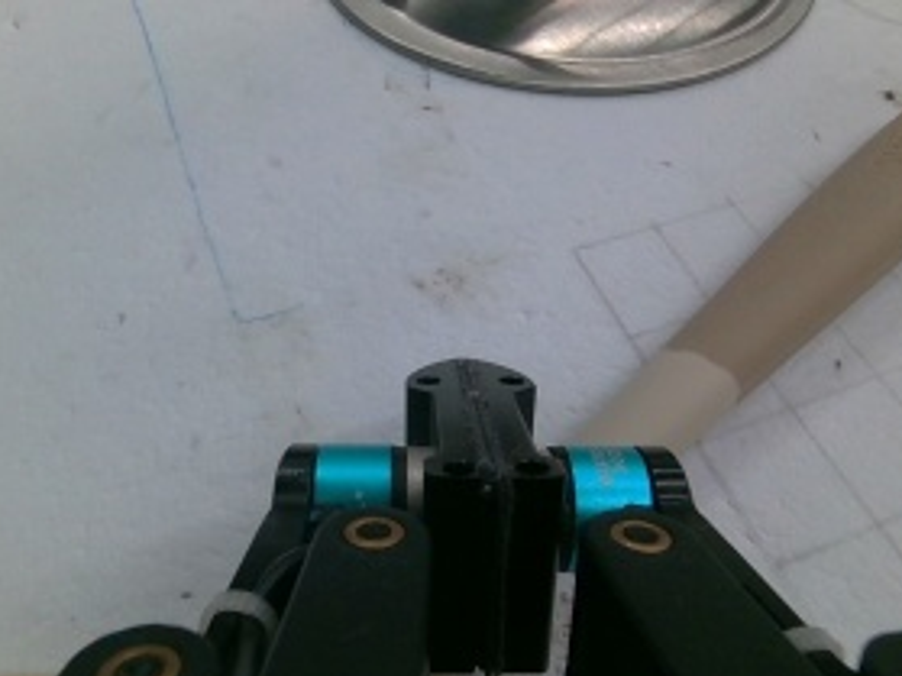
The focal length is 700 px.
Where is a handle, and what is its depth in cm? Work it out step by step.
Pixel: (845, 228)
Edge pixels: (779, 227), (847, 305)
Size in pixels = sqrt((847 - 779)^2 + (305 - 227)^2) = 103 px
Real size: about 2.0 cm
Distance = focal length * real size / size in pixels = 700 * 2.0 / 103 = 13.6 cm
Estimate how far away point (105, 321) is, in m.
0.139
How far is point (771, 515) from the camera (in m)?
0.117
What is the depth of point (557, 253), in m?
0.147
